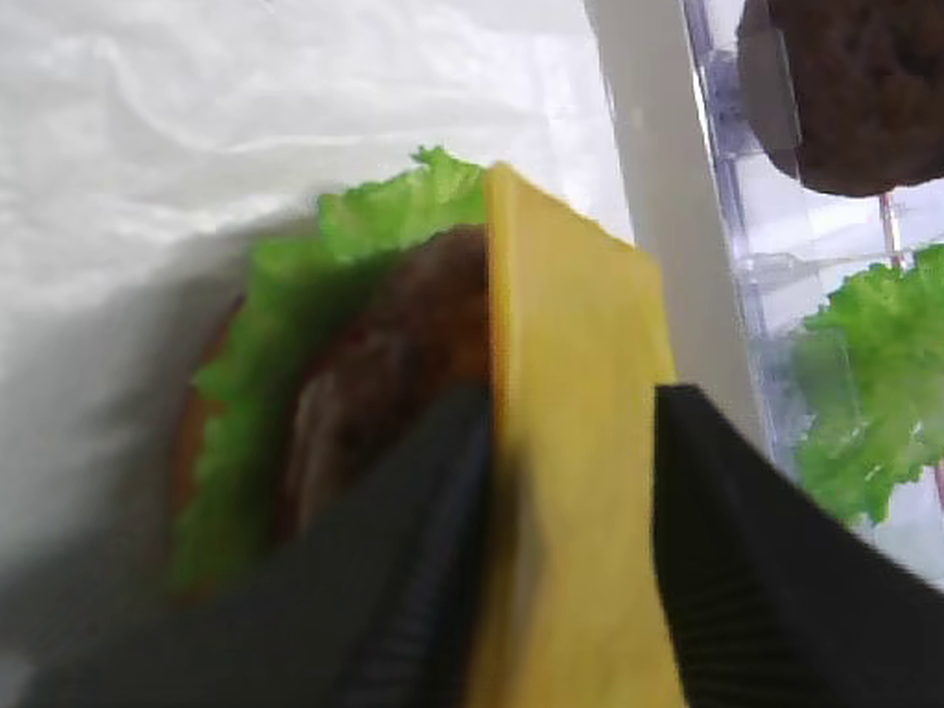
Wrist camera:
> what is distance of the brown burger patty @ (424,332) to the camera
13.5 cm.
